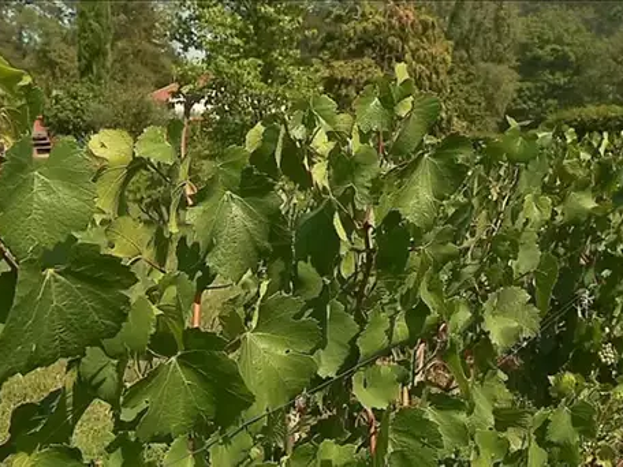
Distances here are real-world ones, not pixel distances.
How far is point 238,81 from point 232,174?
48.2 ft

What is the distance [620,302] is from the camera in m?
3.60

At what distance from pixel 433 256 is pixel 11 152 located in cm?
89

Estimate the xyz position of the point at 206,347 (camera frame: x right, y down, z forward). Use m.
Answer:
(-0.12, 0.13, 0.97)

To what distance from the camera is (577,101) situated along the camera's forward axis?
209ft

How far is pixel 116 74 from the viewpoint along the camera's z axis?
104 ft

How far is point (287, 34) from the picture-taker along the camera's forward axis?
16.7 m

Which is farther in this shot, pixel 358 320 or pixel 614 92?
pixel 614 92

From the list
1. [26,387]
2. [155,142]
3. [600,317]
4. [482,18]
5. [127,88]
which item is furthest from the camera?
[482,18]

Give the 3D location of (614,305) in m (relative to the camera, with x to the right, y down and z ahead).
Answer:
(1.24, 0.29, 3.59)

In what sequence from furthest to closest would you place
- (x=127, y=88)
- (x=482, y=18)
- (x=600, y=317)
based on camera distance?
(x=482, y=18) → (x=127, y=88) → (x=600, y=317)

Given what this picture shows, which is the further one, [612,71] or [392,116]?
[612,71]

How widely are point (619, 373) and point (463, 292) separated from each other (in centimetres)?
180

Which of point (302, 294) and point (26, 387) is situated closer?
point (302, 294)

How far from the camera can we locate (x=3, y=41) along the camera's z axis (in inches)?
2185

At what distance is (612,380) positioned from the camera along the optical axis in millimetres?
3758

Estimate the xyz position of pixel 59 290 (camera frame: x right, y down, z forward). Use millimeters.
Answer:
(-229, 51, 784)

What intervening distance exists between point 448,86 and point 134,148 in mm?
30008

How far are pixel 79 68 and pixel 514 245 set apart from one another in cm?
2901

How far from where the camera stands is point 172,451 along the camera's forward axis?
1.12 m

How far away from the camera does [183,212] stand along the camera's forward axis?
3.82ft

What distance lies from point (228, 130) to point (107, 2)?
649 inches

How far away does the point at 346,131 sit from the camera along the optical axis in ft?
4.67
